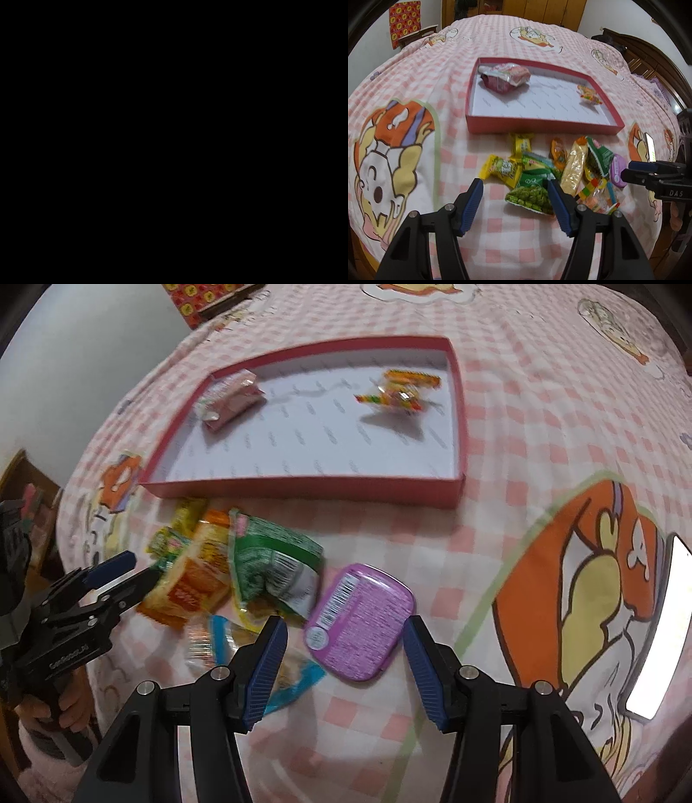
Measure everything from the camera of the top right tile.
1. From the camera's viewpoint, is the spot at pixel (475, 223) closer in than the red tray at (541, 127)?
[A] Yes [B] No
A
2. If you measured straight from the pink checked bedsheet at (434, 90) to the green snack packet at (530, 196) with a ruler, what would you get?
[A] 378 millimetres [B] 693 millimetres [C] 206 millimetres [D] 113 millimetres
C
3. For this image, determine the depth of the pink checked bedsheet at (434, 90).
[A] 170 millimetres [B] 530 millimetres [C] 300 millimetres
A
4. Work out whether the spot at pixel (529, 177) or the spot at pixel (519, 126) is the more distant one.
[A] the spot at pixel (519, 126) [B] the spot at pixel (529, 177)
A
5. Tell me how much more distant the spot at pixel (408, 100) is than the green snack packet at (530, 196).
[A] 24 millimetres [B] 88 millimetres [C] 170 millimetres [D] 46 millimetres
D
